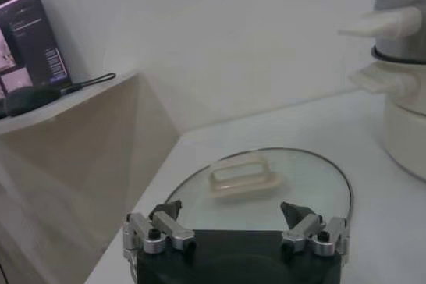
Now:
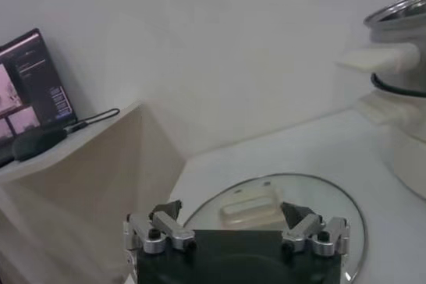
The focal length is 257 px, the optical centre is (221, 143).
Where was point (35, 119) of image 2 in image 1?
[29, 81]
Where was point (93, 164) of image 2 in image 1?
[86, 132]
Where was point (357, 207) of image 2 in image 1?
[346, 179]
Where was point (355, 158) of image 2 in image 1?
[348, 136]
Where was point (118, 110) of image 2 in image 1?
[114, 74]
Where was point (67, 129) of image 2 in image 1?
[61, 90]
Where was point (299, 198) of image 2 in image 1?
[289, 170]
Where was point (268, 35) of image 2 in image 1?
[271, 9]
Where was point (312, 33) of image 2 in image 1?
[316, 10]
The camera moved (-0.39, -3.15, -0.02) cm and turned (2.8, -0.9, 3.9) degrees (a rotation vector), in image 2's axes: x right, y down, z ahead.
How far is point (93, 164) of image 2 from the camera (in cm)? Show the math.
Match in image 1: (86, 132)
Lens distortion: small
With the camera's turn undone = (86, 132) rotated by (-2.8, 0.9, -3.9) degrees = (91, 154)
Shift in y = 154 - 164 = -10 px
Pixels from centre = 154 - 143 = 11 px
Depth = (focal length · move down - pixels from centre · move ahead) / shift = (257 · (-3.15) - 11 · (-0.02)) / (-10) = (-809.55 - (-0.22)) / (-10) = -809.33 / (-10) = 80.9 cm
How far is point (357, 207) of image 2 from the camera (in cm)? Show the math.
Match in image 1: (346, 179)
Lens distortion: small
With the camera's turn undone = (346, 179) rotated by (-2.8, 0.9, -3.9) degrees = (355, 183)
Shift in y = 183 - 207 = -24 px
Pixels from centre = 183 - 143 = 40 px
Depth = (focal length · move down - pixels from centre · move ahead) / shift = (257 · (-3.15) - 40 · (-0.02)) / (-24) = (-809.55 - (-0.8)) / (-24) = -808.75 / (-24) = 33.7 cm
